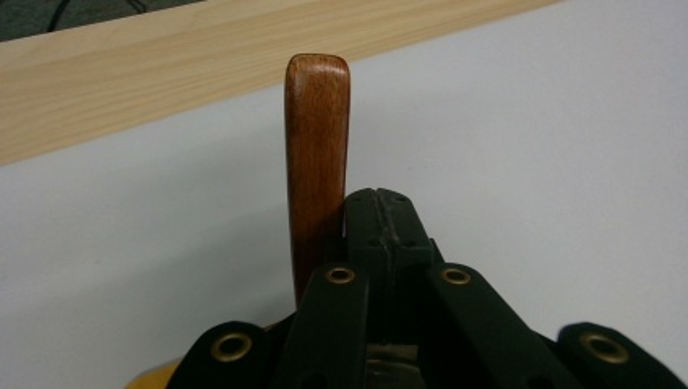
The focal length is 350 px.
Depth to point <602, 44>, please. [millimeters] 227
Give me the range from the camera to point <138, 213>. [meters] 0.158
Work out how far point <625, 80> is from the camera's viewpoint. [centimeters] 21.9
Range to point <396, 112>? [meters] 0.192
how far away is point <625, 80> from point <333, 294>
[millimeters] 251
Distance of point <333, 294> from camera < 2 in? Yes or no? No.
